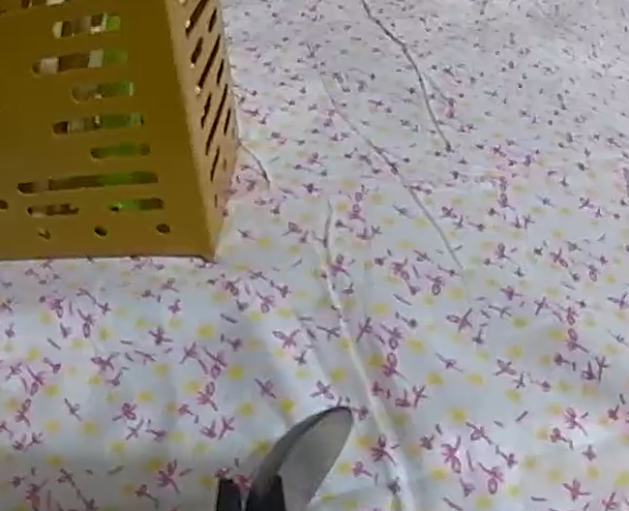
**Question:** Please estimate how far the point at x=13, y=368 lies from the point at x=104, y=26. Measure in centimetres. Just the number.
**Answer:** 10.7

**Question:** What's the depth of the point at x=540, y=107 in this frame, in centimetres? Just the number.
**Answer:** 26.2

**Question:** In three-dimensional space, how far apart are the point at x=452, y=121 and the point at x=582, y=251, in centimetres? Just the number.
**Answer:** 8.7

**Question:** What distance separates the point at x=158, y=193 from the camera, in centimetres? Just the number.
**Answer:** 18.3

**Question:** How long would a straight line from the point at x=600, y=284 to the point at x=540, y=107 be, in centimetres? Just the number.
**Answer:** 11.0

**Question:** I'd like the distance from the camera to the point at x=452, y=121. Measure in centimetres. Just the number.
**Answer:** 25.3

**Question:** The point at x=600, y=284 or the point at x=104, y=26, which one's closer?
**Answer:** point at x=104, y=26

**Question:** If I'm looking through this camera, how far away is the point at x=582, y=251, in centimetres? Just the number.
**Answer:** 19.6

